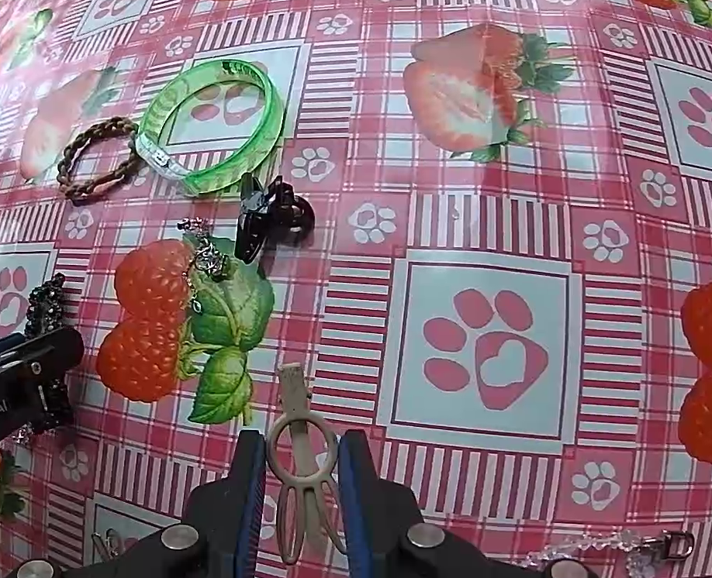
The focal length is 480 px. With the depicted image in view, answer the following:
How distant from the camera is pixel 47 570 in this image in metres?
0.054

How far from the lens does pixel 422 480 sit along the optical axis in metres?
0.165

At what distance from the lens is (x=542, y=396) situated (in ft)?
0.547

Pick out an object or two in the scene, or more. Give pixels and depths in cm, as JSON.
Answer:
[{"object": "beige hair clip", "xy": [300, 480], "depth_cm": 11.7}]

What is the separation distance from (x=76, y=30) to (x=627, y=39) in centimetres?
38.6

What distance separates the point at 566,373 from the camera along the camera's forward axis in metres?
0.168

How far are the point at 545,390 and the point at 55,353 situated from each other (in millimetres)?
199

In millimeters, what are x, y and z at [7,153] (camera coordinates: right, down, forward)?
(-246, -105, 267)

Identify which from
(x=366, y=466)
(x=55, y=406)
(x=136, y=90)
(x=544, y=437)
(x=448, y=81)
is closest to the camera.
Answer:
(x=366, y=466)

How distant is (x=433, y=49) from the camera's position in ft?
0.726

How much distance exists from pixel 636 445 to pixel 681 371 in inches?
1.43

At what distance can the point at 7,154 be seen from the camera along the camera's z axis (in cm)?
26.6

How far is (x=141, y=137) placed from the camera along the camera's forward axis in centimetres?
21.8

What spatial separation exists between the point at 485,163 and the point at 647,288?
8.6cm

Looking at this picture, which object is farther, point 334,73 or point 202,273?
point 334,73

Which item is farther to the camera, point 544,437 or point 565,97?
point 565,97

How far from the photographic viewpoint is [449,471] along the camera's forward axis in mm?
164

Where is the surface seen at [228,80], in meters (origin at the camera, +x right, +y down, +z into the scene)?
(-0.067, -0.116, 0.238)
